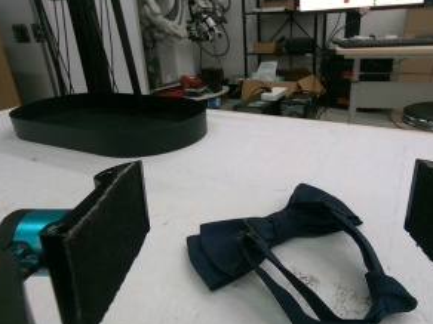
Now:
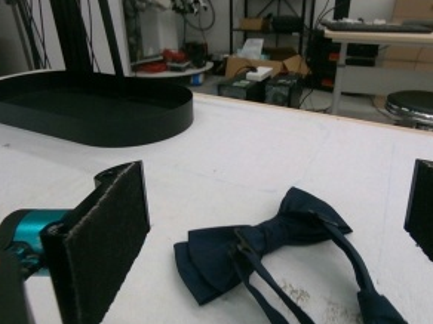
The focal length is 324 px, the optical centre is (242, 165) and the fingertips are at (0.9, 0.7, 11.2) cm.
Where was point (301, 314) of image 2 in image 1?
[310, 293]
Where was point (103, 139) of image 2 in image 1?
[120, 150]
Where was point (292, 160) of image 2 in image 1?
[303, 162]
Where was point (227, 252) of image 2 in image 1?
[237, 239]
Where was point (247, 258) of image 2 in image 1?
[255, 243]
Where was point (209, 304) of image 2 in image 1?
[220, 289]
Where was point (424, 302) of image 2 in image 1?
out of view
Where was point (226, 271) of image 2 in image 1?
[236, 259]
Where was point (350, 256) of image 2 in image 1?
[358, 241]
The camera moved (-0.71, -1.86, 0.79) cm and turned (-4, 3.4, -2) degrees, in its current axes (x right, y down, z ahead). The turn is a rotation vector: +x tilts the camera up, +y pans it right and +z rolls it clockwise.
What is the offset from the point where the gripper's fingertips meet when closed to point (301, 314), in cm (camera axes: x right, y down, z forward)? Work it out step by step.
Match in image 1: (310, 293)
Lens distortion: small
With the camera's turn undone = (310, 293) rotated by (4, -3.4, 2) degrees = (285, 268)
Disparity in y = 268 - 314 = -46 px
Pixels from centre = 268 - 165 = 103 px
Depth = (focal length × move down - pixels from centre × move ahead) / disparity = (324 × (-1.86) - 103 × 0.79) / (-46) = (-602.64 - 81.37) / (-46) = -684.01 / (-46) = 14.9 cm
Right of the camera = (x - centre x) × depth / focal length = (301 - 242) × 14.9 / 324 = 2.7 cm
Down from the camera = (y - centre y) × depth / focal length = (314 - 165) × 14.9 / 324 = 6.9 cm
From the fingertips = (right, down, depth) - fingertips = (2.7, 6.9, 14.9) - (0.9, 0.7, 11.2) = (1.8, 6.2, 3.7) cm
Between the fingers? no
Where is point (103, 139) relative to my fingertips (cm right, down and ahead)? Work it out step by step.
Match in image 1: (120, 150)
Lens distortion: small
With the camera's turn undone = (120, 150) rotated by (4, -3.4, 2) degrees = (98, 122)
Disparity in y = 122 - 139 = -17 px
Pixels from centre = 122 - 165 = -43 px
Depth = (focal length × move down - pixels from centre × move ahead) / disparity = (324 × (-1.86) - (-43) × 0.79) / (-17) = (-602.64 - (-33.97)) / (-17) = -568.67 / (-17) = 33.5 cm
Right of the camera = (x - centre x) × depth / focal length = (103 - 242) × 33.5 / 324 = -14.4 cm
Down from the camera = (y - centre y) × depth / focal length = (139 - 165) × 33.5 / 324 = -2.7 cm
From the fingertips = (right, down, depth) - fingertips = (-14.4, -2.7, 33.5) - (0.9, 0.7, 11.2) = (-15.3, -3.4, 22.3) cm
Between the fingers? no
